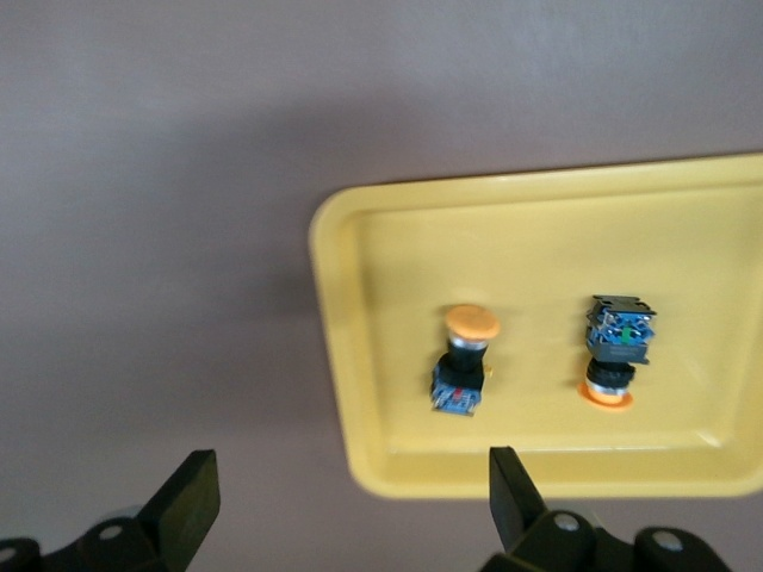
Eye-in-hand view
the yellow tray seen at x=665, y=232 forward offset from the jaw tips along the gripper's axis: 14.9 cm
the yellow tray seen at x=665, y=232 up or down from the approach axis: up
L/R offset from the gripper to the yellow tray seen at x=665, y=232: right 20.0 cm
